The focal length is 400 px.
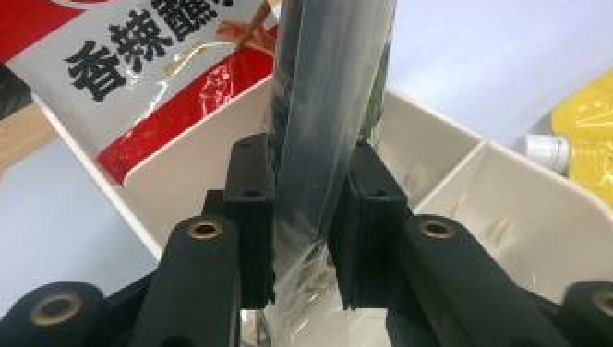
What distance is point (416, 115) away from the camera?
0.204 meters

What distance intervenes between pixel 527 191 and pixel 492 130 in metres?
0.088

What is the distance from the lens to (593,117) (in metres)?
0.243

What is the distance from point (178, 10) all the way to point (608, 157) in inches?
9.02

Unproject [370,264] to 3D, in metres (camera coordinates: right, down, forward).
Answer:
(0.013, 0.020, 0.086)

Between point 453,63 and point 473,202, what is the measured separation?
0.144 meters

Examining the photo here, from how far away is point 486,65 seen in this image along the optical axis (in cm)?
30.3

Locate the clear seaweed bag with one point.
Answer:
(324, 106)

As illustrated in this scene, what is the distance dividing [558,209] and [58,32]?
220 millimetres

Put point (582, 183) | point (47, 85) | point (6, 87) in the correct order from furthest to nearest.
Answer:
point (6, 87)
point (582, 183)
point (47, 85)

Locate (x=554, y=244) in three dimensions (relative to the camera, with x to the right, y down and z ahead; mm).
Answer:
(107, 31, 181)

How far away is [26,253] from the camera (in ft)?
0.747

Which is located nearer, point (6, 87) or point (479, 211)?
point (479, 211)

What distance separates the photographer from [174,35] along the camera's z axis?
0.186 metres

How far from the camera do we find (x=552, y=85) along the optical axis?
0.283 m

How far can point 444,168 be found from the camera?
0.671 ft

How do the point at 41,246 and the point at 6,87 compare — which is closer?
the point at 41,246

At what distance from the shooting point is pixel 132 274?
21.6 centimetres
